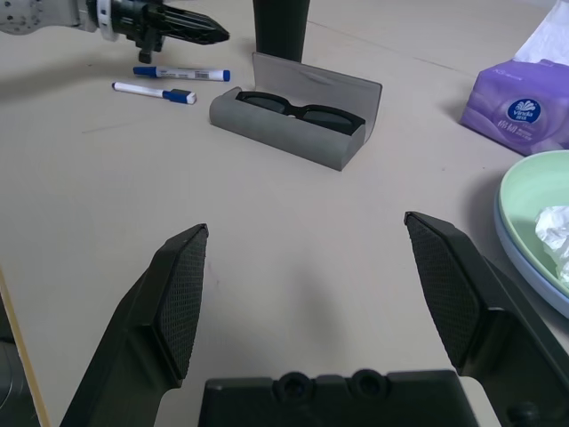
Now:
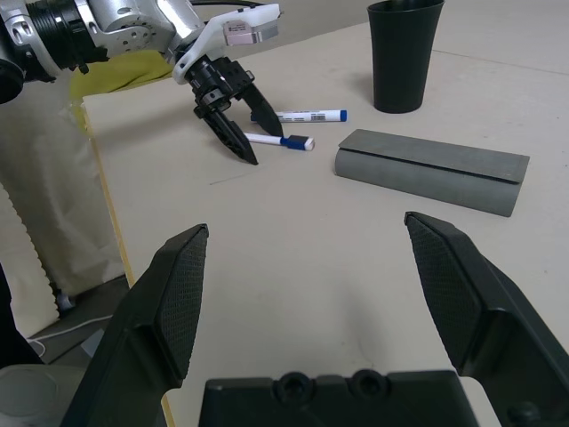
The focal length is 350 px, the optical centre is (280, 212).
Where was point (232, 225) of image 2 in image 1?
[103, 168]
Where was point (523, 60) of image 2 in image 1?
[387, 43]
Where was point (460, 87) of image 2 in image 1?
[334, 60]
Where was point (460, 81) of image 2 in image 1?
[335, 55]
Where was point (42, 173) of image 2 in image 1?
out of view
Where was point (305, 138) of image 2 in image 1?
[187, 92]
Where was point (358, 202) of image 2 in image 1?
[228, 151]
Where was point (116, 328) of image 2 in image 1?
on the gripper
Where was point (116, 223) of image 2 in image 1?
out of view
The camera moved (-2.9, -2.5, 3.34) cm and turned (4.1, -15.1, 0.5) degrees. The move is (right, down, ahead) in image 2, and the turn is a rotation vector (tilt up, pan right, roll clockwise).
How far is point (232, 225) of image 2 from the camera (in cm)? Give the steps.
Match in image 1: (103, 168)
Lens distortion: small
Without the rotation = (103, 168) rotated by (-4.1, 15.1, -0.5) degrees = (208, 197)
Disparity in y = 197 − 225 = -28 px
Pixels from centre = 197 − 212 = -15 px
Depth = (focal length × move down − pixels from centre × move ahead) ÷ disparity = (350 × (-2.5) − (-15) × 3.34) ÷ (-28) = (-875 − (-50.1)) ÷ (-28) = -824.9 ÷ (-28) = 29.5 cm
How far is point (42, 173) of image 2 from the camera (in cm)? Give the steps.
Match in image 1: out of view, so can't triangulate
Estimated depth ≈ 106.6 cm
